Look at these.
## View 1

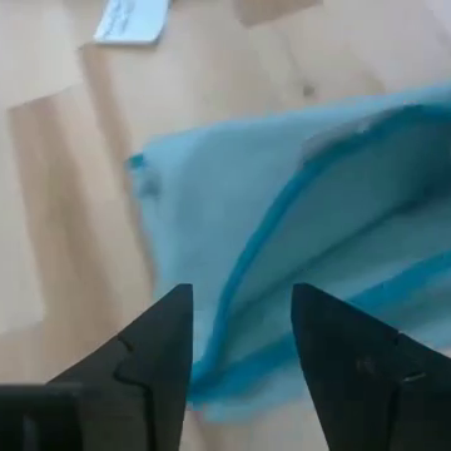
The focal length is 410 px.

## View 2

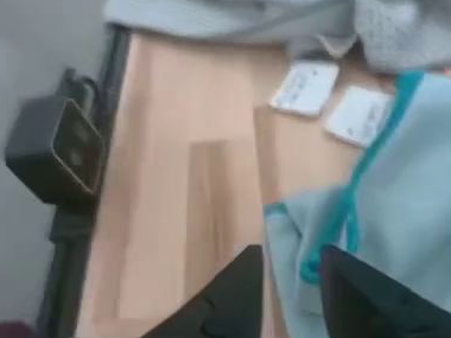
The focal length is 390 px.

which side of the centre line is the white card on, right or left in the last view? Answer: Right.
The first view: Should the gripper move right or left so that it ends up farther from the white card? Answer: Right.
